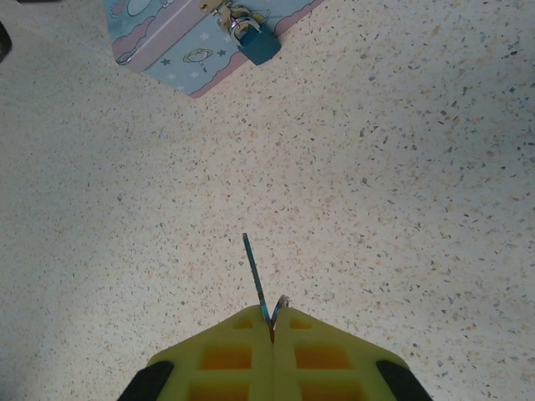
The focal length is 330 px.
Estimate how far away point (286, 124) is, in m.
0.243
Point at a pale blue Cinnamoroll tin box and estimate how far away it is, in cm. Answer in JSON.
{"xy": [164, 39], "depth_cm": 22.3}
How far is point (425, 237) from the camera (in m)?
0.186
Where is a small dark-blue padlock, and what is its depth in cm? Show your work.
Pixel: (255, 41)
Opposite edges: (239, 50), (266, 28)
Apparent size = sqrt((266 - 239)^2 + (50 - 28)^2) = 35 px
Physical size ≈ 2.5 cm
Depth = focal length * physical size / apparent size = 330 * 2.5 / 35 = 23.6 cm
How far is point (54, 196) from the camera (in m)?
0.413
